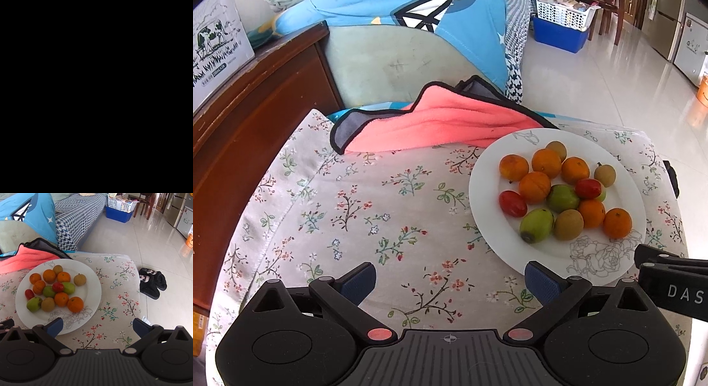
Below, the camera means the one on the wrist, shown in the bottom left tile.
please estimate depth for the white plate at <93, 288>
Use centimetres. Looks like 24.6 cm.
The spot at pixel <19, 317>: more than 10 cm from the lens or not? Yes.
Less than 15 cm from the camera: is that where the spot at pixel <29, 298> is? No.
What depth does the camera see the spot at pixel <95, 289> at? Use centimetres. Roughly 24.3 cm.
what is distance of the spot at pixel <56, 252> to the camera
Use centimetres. About 29.6 cm from the camera.
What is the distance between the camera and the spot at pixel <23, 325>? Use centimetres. Its depth is about 18.8 cm.
